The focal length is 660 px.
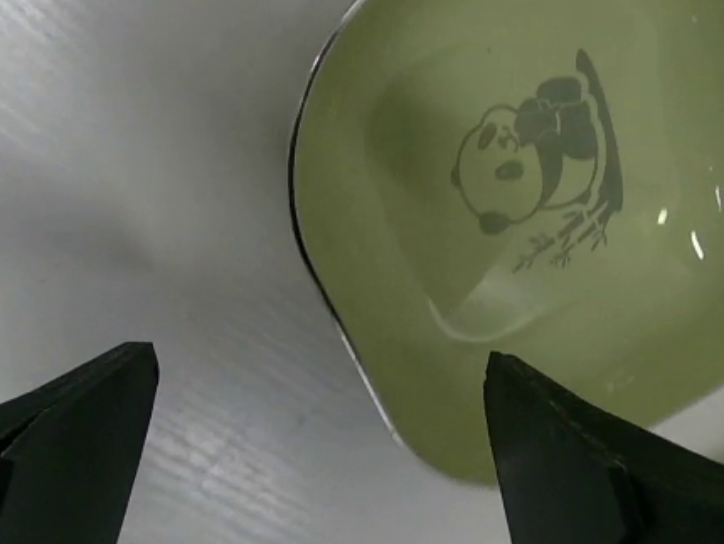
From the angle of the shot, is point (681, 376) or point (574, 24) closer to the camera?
point (574, 24)

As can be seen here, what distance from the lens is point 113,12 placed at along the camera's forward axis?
0.481 feet

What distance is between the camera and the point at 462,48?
172mm

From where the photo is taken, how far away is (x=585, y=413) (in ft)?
0.337

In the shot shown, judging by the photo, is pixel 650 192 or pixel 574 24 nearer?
pixel 574 24

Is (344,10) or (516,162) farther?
(516,162)

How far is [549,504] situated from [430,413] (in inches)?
3.71

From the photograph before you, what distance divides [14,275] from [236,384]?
6.5cm

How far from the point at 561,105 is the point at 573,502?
0.420 feet

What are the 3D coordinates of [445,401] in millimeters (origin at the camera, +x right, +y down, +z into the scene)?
(25, 39, 197)

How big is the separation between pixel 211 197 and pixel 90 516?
83mm

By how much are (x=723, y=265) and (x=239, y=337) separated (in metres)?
0.150

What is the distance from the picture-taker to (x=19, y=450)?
87mm

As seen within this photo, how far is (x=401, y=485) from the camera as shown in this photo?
0.217 m

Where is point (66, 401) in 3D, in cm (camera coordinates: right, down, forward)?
(-4.8, 2.1, 10.4)

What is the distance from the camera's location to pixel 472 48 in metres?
0.174

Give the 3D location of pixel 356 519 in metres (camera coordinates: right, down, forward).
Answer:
(-0.002, 0.082, 0.216)

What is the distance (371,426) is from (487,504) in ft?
0.196

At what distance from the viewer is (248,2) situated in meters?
0.154

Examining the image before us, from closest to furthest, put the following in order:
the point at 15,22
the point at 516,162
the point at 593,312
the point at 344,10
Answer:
the point at 15,22, the point at 344,10, the point at 516,162, the point at 593,312

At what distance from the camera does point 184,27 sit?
5.99 inches

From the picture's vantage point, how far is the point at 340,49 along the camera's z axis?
15.9 centimetres

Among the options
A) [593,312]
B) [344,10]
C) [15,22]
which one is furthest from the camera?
[593,312]
